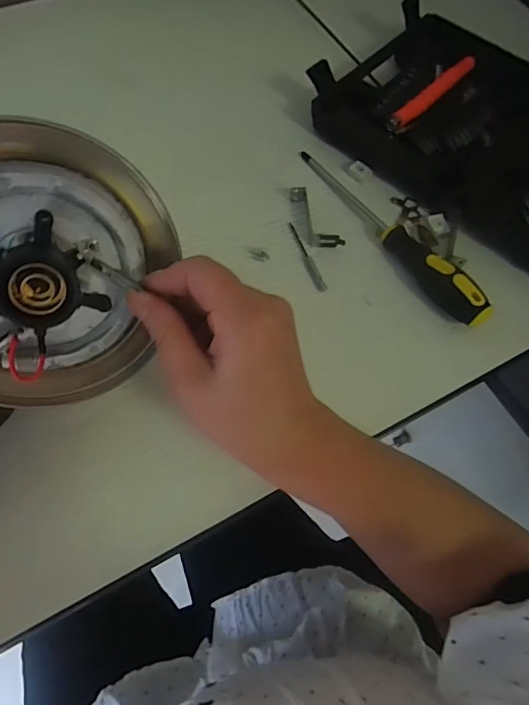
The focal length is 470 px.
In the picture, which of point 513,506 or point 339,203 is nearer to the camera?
point 339,203

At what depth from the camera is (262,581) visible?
49.1cm

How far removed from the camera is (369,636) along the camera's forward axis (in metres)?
0.42

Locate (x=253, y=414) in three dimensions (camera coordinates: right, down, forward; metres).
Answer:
(-0.005, 0.028, 0.213)

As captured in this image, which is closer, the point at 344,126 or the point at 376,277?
the point at 376,277

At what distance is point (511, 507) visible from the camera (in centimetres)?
55.2

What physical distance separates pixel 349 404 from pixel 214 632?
29.3cm

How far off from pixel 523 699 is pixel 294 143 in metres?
0.44

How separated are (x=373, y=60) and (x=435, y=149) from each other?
0.12m

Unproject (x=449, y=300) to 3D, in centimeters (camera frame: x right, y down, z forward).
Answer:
(14.4, -4.1, 36.5)

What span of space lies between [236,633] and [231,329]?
39.6 cm

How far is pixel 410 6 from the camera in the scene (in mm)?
485

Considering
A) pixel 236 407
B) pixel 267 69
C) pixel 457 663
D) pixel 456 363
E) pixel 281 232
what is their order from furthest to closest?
pixel 267 69 > pixel 281 232 > pixel 456 363 > pixel 457 663 > pixel 236 407

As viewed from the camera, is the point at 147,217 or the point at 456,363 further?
the point at 456,363

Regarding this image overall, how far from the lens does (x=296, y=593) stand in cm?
47.4

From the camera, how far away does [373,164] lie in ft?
1.45

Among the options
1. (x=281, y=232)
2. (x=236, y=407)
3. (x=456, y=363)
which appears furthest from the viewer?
(x=281, y=232)

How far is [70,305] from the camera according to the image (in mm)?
229

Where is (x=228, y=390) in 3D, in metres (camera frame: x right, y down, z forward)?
(-0.016, 0.017, 0.208)

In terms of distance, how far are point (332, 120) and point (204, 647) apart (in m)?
0.55

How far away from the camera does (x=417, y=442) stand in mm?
722

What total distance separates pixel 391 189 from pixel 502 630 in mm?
349

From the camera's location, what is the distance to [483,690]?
9.15 inches
